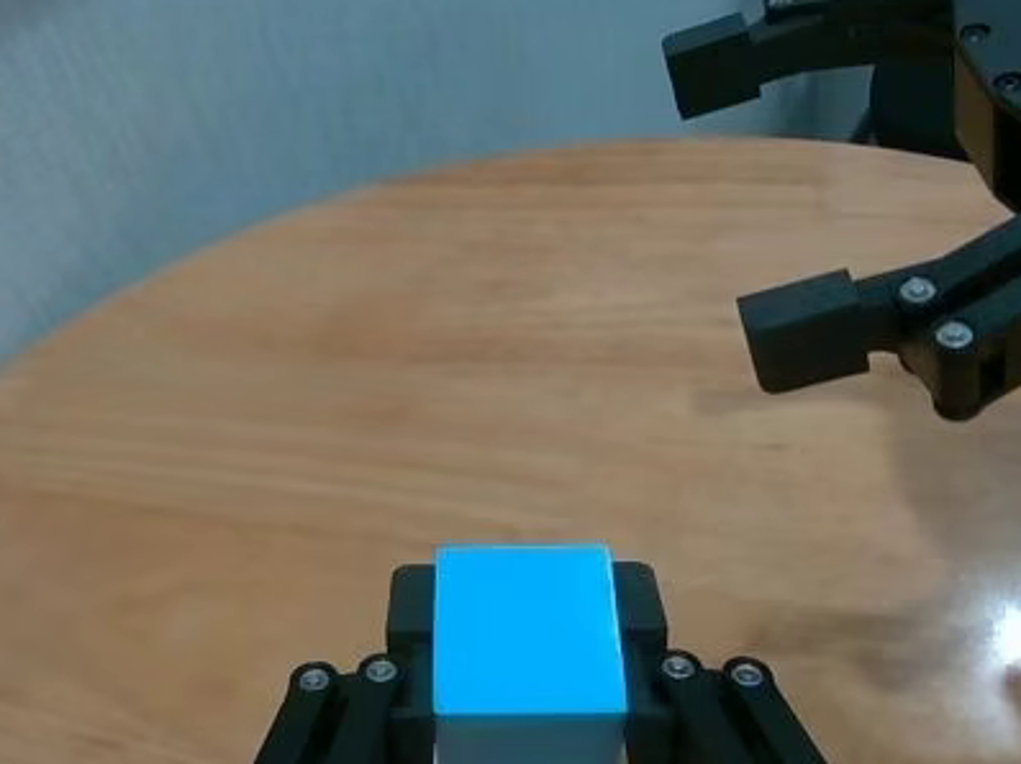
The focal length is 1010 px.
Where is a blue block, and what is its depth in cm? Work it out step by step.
Pixel: (527, 621)
Edges: (434, 665), (622, 665)
Size in pixels = 622 - 434 = 188 px
Real size: about 2.7 cm
Distance = focal length * real size / size in pixels = 1010 * 2.7 / 188 = 14.5 cm
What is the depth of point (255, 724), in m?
0.283
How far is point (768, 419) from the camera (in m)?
0.325
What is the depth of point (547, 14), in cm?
75.5
